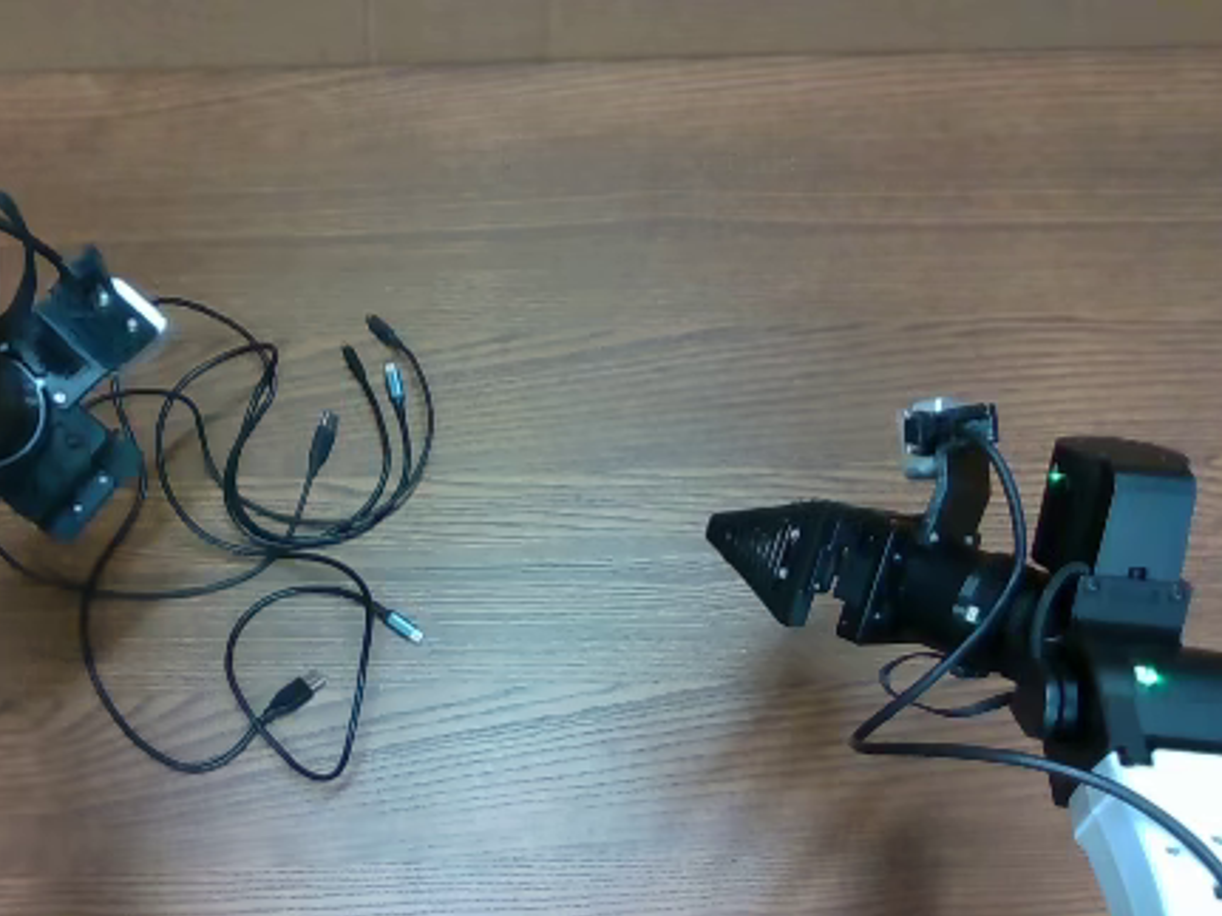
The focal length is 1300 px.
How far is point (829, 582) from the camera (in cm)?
66.1
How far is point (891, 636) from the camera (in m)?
0.680
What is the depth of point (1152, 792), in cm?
50.2
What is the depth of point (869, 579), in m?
0.652
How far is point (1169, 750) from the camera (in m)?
0.514
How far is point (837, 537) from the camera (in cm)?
65.4
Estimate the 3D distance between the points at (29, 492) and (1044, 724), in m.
0.502
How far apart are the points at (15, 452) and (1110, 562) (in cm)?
52.0
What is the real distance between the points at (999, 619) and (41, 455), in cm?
49.4
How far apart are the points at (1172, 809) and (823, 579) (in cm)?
19.8
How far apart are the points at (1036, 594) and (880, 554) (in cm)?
7.3
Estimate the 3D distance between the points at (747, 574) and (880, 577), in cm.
7.2
